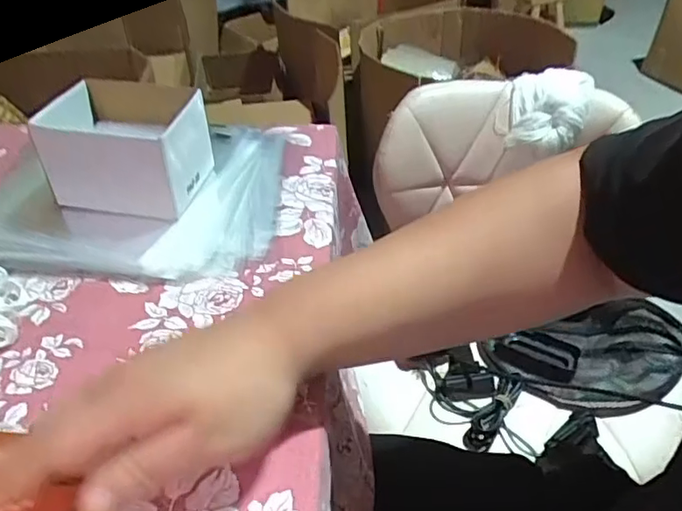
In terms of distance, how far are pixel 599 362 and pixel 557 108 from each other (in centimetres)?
35.9

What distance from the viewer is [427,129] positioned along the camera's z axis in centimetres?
88.3

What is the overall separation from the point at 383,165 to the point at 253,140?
0.315 meters

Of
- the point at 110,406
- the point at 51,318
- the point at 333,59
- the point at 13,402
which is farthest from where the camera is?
the point at 333,59

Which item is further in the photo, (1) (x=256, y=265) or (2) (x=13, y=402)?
(1) (x=256, y=265)

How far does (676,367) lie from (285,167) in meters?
0.578

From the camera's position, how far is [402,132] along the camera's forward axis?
0.871m

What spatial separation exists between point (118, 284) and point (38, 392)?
0.342 ft

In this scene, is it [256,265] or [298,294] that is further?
[256,265]

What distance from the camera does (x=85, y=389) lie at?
11.18 inches

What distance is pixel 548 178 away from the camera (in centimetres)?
39.1

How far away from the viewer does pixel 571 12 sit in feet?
7.904

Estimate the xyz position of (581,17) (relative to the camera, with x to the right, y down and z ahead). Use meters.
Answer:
(1.032, -1.022, 2.421)

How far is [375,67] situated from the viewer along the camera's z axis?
1328 millimetres

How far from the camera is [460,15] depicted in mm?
1419

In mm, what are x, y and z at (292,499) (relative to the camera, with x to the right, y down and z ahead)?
(-27, 137, 318)

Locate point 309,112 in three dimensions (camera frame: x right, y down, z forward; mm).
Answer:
(-86, -389, 1537)

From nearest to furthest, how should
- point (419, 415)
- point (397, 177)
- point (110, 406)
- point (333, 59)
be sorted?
point (110, 406), point (419, 415), point (397, 177), point (333, 59)

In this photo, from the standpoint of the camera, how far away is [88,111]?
0.516 m

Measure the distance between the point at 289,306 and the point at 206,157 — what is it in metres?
0.253

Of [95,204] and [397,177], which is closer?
[95,204]

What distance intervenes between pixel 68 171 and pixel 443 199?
0.601 metres

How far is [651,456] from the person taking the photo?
0.706 metres
